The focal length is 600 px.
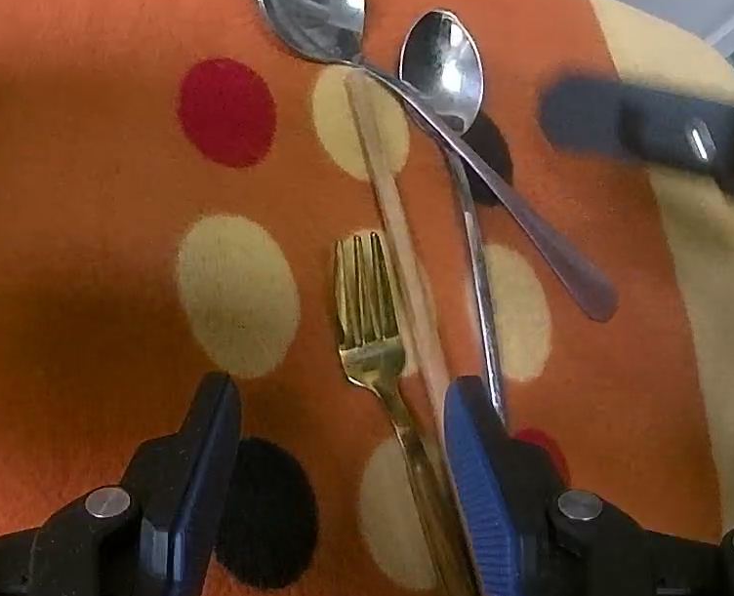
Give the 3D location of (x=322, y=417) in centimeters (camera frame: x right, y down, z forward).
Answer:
(-1.1, 2.9, 14.5)

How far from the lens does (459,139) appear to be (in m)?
0.184

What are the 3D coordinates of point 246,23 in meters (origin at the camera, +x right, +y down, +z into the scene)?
(-0.037, -0.084, 0.169)

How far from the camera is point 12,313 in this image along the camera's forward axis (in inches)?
4.81

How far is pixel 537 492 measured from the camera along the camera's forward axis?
0.086m

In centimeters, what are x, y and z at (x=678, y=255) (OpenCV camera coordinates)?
(12.5, -1.5, 21.8)

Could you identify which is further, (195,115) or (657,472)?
(657,472)

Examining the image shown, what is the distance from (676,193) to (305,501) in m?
0.196

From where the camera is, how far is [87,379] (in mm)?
125

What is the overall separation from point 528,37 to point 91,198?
0.581 ft

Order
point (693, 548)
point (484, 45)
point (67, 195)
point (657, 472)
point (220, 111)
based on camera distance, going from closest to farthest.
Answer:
point (693, 548)
point (67, 195)
point (220, 111)
point (657, 472)
point (484, 45)

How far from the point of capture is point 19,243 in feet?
0.415

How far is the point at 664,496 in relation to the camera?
0.181 metres

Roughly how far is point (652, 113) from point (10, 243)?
0.484 ft

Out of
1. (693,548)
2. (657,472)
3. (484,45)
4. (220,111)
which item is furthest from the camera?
(484,45)

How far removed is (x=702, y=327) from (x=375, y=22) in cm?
16.9

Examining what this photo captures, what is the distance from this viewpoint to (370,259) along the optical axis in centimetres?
16.2

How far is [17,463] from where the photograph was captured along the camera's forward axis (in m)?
0.114

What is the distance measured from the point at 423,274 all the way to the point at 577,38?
14.7 cm

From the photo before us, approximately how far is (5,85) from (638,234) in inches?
8.58

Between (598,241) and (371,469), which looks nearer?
(371,469)

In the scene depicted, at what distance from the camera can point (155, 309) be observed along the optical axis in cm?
13.6

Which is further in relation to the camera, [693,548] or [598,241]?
[598,241]
